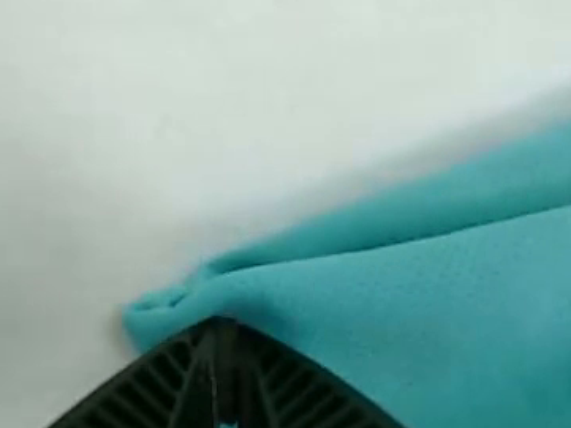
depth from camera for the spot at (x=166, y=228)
About 13.6 cm
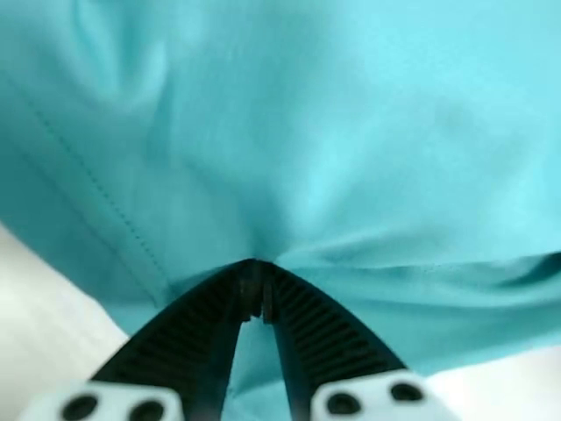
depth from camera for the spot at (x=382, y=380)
About 7.8 cm
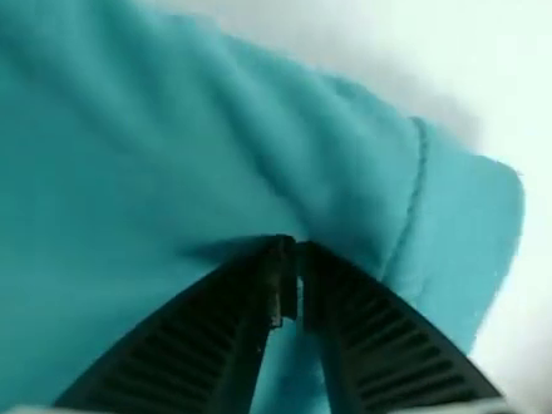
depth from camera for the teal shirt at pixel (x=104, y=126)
About 12.2 cm
